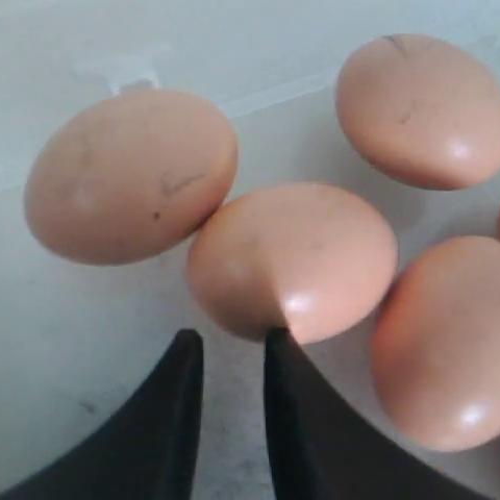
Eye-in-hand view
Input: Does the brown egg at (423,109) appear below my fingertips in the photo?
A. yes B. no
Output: B
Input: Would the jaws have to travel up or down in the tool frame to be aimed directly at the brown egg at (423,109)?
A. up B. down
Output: A
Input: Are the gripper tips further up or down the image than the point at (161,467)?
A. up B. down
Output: A
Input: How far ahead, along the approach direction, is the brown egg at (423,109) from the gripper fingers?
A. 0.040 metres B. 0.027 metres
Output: A
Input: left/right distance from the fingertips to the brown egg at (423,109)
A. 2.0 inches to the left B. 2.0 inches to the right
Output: B
